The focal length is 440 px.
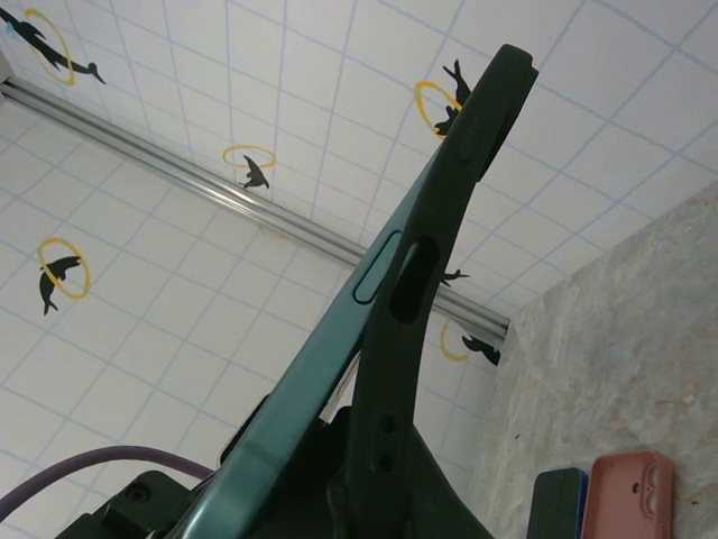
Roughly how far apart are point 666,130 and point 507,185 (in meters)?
0.17

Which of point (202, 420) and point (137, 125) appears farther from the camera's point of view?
point (137, 125)

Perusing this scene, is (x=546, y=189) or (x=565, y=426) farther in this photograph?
(x=546, y=189)

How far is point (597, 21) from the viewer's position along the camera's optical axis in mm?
346

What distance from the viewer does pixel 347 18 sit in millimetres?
431

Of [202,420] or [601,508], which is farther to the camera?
[202,420]

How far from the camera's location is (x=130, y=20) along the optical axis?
546mm

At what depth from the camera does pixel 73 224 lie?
695 millimetres

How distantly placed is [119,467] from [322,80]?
555mm

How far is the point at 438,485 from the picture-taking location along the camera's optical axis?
6.2 centimetres

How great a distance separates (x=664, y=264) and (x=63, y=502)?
2.398 feet

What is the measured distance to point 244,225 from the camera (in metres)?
0.76

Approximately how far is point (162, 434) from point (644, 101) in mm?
681

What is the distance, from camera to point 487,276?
68.5cm

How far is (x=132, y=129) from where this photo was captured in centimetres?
74.3

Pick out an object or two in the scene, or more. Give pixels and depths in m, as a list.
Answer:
- pink case (632, 490): 0.316 m
- blue case (558, 500): 0.374 m
- phone (303, 371): 0.080 m

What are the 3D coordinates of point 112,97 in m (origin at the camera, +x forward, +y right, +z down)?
(0.690, -0.398, -0.274)

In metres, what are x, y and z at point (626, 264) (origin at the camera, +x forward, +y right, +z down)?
(0.466, 0.281, -0.006)
